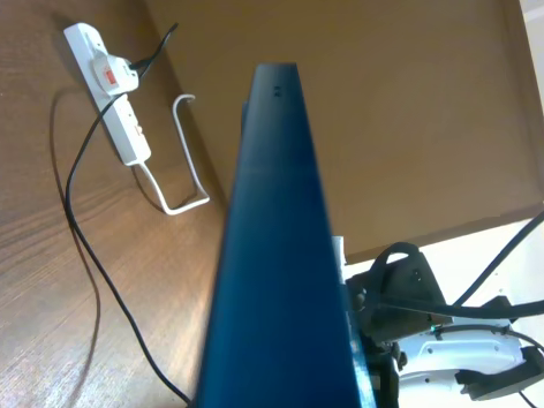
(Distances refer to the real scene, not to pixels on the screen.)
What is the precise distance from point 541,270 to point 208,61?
10.112 ft

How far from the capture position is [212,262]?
0.767 meters

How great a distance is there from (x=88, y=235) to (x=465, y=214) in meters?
0.888

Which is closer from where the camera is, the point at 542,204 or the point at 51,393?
the point at 51,393

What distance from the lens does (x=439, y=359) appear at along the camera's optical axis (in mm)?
389

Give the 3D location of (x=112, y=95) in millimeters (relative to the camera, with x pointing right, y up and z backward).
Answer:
(-229, 156, -539)

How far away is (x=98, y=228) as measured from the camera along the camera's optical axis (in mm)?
454

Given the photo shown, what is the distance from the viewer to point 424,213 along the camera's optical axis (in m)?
0.971

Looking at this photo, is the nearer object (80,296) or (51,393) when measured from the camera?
(51,393)

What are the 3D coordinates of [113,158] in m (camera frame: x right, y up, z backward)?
(-0.226, 0.065, -0.538)

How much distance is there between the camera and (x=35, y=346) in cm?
32.2

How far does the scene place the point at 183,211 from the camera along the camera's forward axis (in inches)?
27.89

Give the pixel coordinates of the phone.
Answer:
(273, 249)

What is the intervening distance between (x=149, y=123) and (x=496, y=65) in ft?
2.601

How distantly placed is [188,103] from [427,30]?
0.601 metres

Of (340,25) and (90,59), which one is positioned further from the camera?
(340,25)

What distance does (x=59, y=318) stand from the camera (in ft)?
1.168

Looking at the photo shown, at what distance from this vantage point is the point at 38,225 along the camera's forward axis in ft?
1.211
